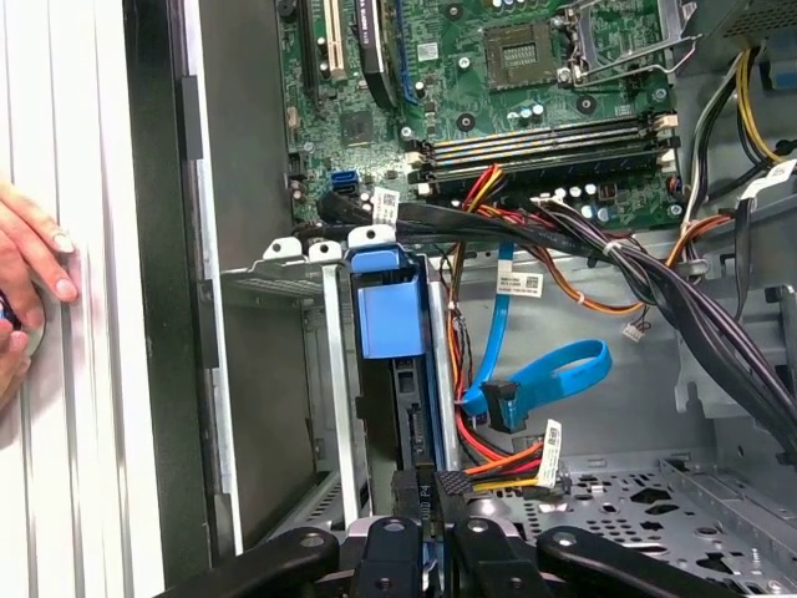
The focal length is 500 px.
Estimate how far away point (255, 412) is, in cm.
23.8
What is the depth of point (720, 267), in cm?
25.4
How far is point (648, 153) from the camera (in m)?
0.27
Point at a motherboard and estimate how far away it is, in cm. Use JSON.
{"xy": [414, 94], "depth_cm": 31.9}
